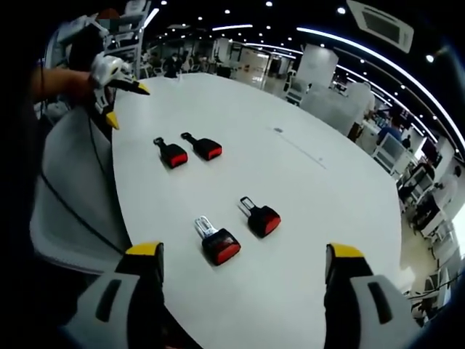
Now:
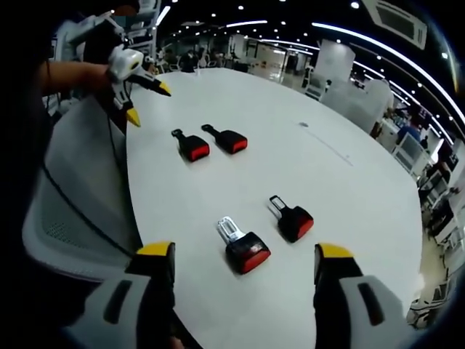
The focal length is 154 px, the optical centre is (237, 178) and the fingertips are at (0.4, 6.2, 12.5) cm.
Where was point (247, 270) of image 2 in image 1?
[221, 262]
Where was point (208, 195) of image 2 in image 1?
[187, 198]
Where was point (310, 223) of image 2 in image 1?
[277, 221]
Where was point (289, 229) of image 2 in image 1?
[258, 226]
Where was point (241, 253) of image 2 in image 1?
[215, 246]
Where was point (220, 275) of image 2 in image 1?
[198, 267]
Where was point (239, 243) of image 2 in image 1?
[213, 238]
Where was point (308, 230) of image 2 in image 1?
[276, 226]
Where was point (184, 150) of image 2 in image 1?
[165, 158]
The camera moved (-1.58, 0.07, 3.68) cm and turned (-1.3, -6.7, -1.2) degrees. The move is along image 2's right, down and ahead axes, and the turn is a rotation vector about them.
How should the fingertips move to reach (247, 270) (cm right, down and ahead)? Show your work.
Match in image 1: (221, 262)
Lens distortion: too large to triangulate
Depth by eye: about 17.5 cm
Right of the camera: about 1.3 cm
Down from the camera: about 12.1 cm
Offset = (right, down, depth) - fingertips = (1.3, 12.1, 17.5) - (0.4, 6.2, 12.5) = (0.9, 5.9, 5.0) cm
Between the fingers? no
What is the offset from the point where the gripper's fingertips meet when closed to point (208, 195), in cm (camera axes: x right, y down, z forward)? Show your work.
Match in image 1: (187, 198)
Lens distortion: small
Corrected for the turn = (187, 198) rotated by (1.3, 6.7, 1.2) degrees = (206, 193)
Parallax in x = 206 - 208 = -2 px, too small to triangulate
Depth by eye: about 26.6 cm
Right of the camera: about -5.0 cm
Down from the camera: about 3.1 cm
Offset = (right, down, depth) - fingertips = (-5.0, 3.1, 26.6) - (0.4, 6.2, 12.5) = (-5.4, -3.1, 14.1) cm
Between the fingers? no
